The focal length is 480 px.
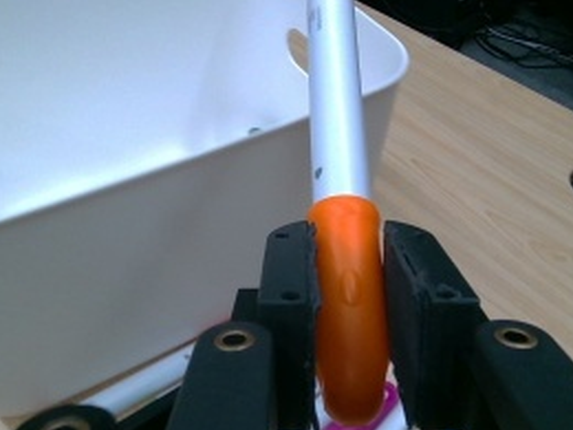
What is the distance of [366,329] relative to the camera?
0.295 feet

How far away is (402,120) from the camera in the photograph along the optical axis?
43.6 cm

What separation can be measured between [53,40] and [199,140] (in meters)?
0.125

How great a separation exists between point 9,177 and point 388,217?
10.46 inches

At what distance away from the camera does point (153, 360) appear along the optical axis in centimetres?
26.9

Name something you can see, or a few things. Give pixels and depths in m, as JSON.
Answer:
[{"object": "white bin", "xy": [62, 129], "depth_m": 0.330}, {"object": "orange-capped white marker", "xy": [340, 151], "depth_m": 0.122}]

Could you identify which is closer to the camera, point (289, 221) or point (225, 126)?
point (289, 221)

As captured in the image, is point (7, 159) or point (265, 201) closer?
point (265, 201)

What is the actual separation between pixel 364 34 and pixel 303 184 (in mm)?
93

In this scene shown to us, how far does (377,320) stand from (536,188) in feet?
1.141

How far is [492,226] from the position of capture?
353 mm

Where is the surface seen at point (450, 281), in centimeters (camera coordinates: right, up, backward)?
(2.6, -1.1, -7.6)

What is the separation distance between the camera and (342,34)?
15.9cm

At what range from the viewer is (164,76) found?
0.346m

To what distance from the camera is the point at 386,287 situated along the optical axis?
9.3 centimetres

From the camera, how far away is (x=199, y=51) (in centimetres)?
34.8

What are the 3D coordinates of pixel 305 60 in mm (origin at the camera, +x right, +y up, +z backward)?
(20, 161, -504)

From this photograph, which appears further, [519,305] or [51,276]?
[519,305]
